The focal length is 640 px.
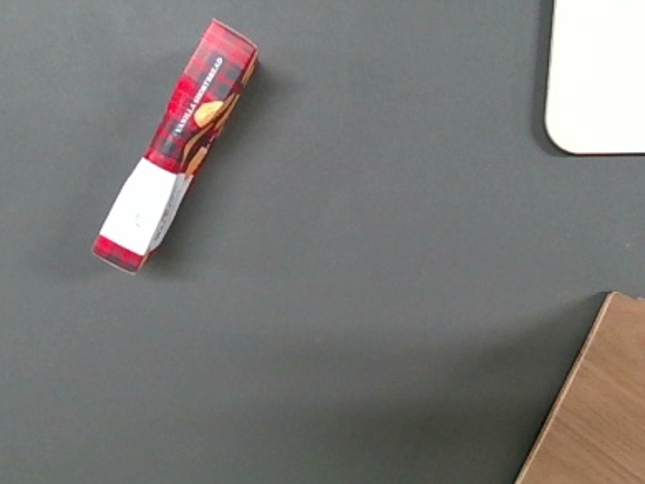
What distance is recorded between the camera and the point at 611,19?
0.636 meters

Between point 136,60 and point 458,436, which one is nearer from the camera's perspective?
point 136,60

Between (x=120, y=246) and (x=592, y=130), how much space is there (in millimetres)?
453

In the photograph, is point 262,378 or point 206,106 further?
point 262,378

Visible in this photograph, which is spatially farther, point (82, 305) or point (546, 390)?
point (546, 390)

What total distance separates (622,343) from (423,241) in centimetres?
19.9

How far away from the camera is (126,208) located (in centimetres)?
52.4

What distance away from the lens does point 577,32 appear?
63.4cm

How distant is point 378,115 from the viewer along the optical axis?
624mm

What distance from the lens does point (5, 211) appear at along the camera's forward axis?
59.2 cm

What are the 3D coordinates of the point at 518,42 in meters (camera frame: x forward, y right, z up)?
(0.630, 0.177, 0.182)

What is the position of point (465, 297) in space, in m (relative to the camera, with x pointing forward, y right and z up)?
(0.659, 0.140, -0.056)

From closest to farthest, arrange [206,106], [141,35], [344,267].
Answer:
[206,106] < [141,35] < [344,267]

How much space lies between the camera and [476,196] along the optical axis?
2.119 ft

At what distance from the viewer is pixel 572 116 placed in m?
0.645

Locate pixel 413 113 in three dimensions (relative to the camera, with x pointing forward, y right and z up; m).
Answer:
(0.628, 0.084, 0.119)

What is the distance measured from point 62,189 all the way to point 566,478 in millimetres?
538

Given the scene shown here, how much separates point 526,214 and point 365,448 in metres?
0.285

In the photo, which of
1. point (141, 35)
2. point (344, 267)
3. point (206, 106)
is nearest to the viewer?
point (206, 106)

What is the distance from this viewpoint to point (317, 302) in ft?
2.107

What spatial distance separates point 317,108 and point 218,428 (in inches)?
13.18

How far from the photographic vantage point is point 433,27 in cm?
61.9

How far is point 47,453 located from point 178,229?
27.6cm
